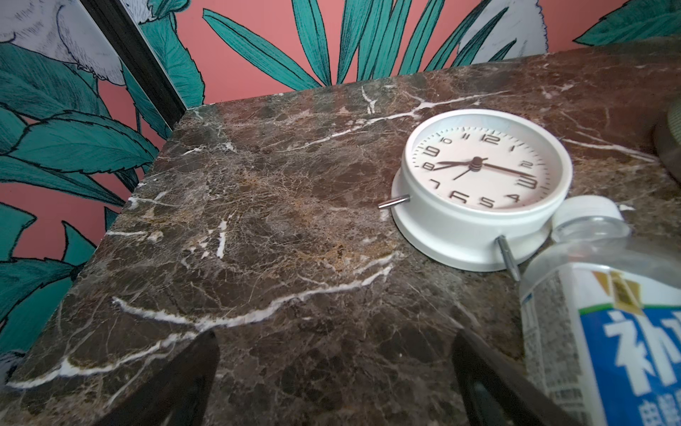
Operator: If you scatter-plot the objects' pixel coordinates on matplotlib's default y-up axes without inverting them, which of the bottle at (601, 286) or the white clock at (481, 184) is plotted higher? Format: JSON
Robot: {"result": "the bottle"}
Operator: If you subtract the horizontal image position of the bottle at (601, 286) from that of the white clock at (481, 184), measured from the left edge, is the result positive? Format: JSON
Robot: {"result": "no"}
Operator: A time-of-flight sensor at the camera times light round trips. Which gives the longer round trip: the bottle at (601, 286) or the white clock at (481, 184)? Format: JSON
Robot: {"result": "the white clock"}
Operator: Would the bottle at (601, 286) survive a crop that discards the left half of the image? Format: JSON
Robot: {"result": "yes"}
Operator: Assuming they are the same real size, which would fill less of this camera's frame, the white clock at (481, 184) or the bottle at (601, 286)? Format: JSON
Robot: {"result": "the white clock"}
